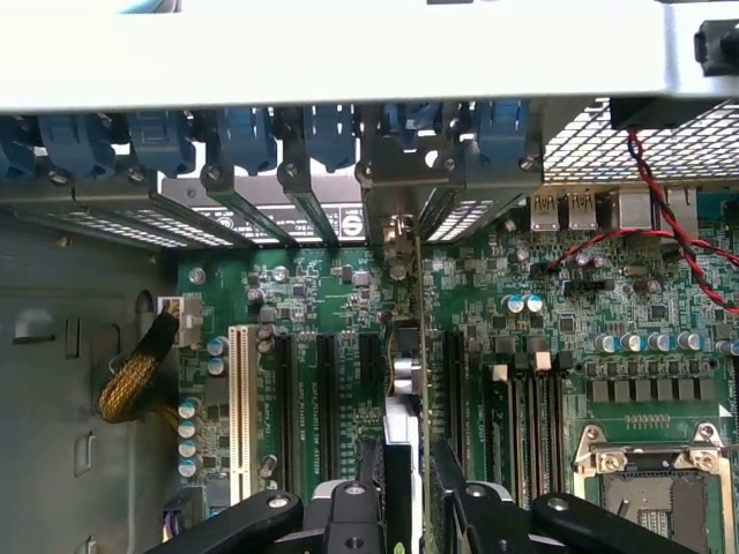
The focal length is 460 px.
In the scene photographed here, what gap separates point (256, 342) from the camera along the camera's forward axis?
0.723ft

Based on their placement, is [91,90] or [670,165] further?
[670,165]

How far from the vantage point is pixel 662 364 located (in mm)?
222

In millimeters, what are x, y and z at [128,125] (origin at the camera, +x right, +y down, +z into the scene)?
(-61, -40, 115)

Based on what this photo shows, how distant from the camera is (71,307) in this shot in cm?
15.8

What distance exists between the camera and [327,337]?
0.729ft

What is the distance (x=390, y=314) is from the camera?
0.739 feet

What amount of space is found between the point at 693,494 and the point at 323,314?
200 mm

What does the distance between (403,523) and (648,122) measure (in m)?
0.124

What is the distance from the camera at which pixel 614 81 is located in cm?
7.6

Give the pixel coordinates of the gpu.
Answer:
[404,382]

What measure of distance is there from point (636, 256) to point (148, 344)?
22.6cm

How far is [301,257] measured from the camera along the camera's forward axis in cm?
22.7

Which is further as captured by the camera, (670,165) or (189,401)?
(189,401)

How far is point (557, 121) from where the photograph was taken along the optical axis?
0.396ft

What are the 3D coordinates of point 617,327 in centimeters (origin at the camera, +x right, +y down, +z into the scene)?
(12.3, 2.2, 22.4)

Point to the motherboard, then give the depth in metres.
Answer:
[647,322], 0.224 metres

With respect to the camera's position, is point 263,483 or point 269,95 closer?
point 269,95

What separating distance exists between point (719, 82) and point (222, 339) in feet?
0.670
